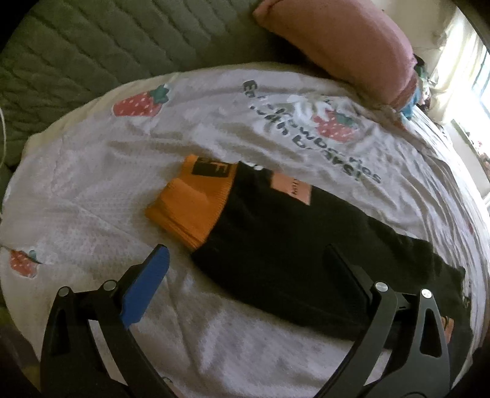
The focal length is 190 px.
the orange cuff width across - 46 millimeters
